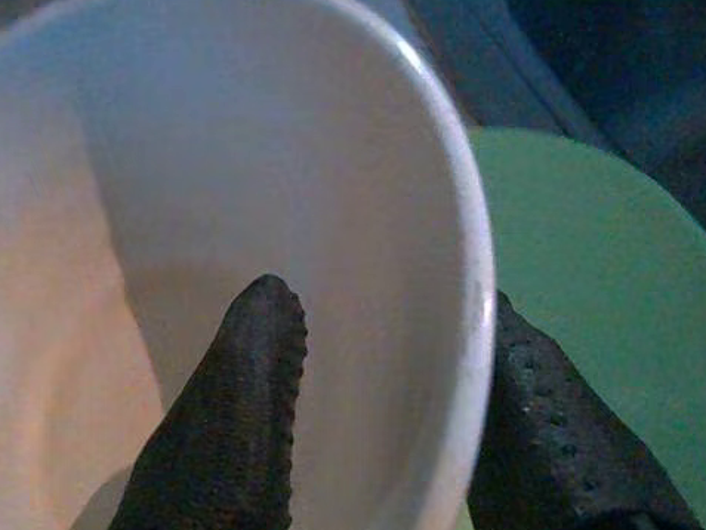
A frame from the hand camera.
| the round white ceramic bowl at pixel (107, 239) z distance from camera | 5.7 inches |
| the spot at (70, 431) depth | 5.3 inches |
| line length the round white ceramic bowl at pixel (107, 239) to the spot at (462, 240) | 4.0 inches |
| deeper of the spot at (481, 79) and the spot at (465, 409) | The spot at (481, 79) |
